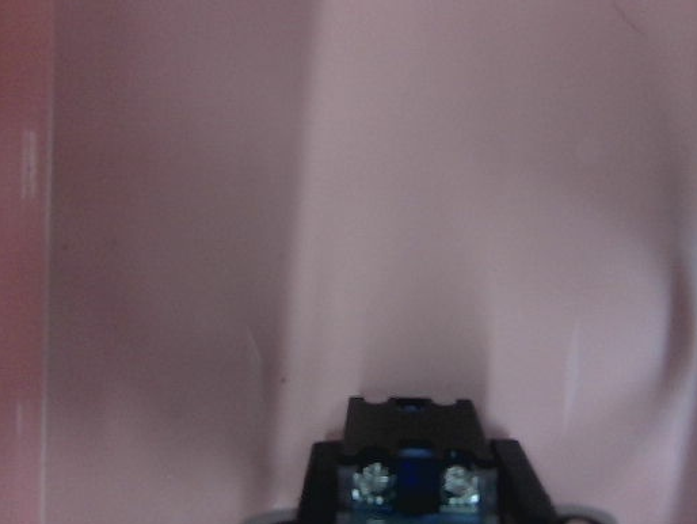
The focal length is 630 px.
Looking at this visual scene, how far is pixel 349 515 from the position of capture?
0.407 ft

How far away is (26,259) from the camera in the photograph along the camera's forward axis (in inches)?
5.62

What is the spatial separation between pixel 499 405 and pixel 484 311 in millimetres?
23

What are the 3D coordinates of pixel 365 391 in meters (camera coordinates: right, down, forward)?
(0.004, 0.031, 0.152)

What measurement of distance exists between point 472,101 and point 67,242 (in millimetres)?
98

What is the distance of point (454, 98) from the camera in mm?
140

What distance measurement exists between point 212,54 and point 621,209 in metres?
0.10

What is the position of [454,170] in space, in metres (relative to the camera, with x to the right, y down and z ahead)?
(0.024, -0.021, 0.142)

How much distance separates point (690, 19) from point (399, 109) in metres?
0.07

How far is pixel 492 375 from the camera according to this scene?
0.15 meters

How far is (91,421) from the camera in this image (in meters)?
0.15

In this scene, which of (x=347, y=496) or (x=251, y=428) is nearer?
(x=347, y=496)

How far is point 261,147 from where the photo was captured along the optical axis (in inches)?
5.63

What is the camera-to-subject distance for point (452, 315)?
148 millimetres

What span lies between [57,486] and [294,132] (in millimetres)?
104

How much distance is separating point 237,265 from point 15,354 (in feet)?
0.17

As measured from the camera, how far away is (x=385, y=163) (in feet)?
0.47

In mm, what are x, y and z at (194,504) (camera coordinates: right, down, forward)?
(-38, 60, 157)

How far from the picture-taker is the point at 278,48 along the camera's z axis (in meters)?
0.14
